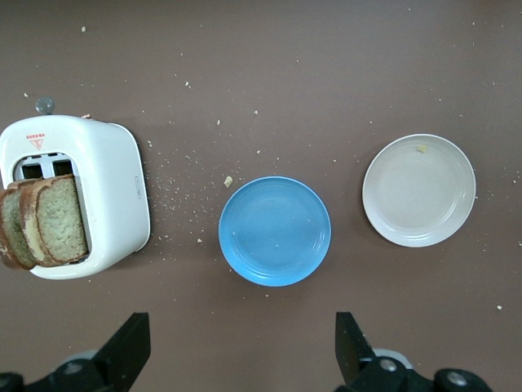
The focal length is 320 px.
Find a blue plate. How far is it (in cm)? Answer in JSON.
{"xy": [274, 222], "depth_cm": 57.1}
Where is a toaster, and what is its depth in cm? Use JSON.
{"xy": [44, 146], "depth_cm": 40.7}
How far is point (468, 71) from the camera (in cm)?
54.1
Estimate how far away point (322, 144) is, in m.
0.559
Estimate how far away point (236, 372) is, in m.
0.611
